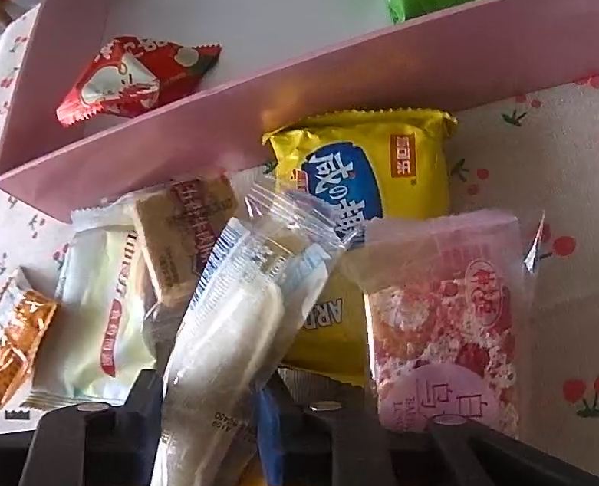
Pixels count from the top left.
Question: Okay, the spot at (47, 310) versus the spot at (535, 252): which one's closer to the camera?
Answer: the spot at (535, 252)

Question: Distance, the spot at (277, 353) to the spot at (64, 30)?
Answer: about 23.1 centimetres

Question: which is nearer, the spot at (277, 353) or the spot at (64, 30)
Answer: the spot at (277, 353)

